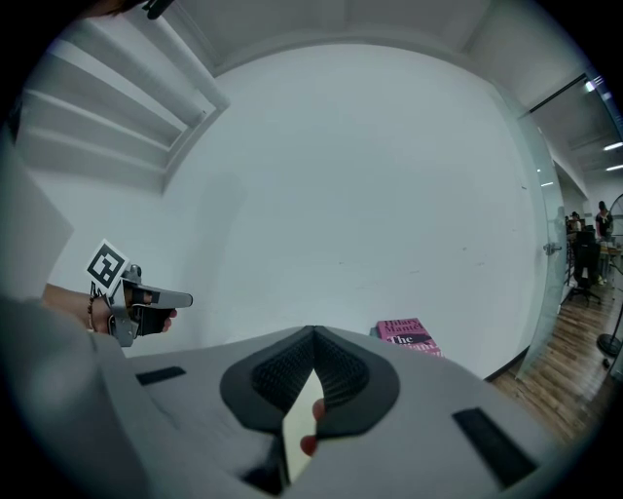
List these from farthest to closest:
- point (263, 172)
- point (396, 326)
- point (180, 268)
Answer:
point (180, 268) → point (263, 172) → point (396, 326)

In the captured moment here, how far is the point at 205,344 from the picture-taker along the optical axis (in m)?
0.655

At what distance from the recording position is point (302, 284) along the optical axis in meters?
0.570

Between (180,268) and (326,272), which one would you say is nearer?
(326,272)

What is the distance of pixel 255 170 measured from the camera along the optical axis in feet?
1.877

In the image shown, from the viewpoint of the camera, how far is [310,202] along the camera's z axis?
0.552 metres

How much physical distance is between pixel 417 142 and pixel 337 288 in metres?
0.729

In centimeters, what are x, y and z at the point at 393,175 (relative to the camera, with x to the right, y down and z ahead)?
(32.4, -29.7, 50.7)

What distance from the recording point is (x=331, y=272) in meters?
0.555

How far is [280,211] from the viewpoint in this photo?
1.861 feet

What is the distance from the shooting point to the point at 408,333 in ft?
1.349

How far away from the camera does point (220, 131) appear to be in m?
0.589

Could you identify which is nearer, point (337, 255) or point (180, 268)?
point (337, 255)

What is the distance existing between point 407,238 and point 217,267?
0.827 metres

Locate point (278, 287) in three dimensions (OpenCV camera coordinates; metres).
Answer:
(-0.137, 0.149, 0.583)

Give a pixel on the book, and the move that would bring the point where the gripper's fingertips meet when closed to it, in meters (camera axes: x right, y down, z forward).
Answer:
(408, 332), offset (0.337, 0.231, 0.309)

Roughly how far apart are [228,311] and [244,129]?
2.950 feet

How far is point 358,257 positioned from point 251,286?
45.7 cm
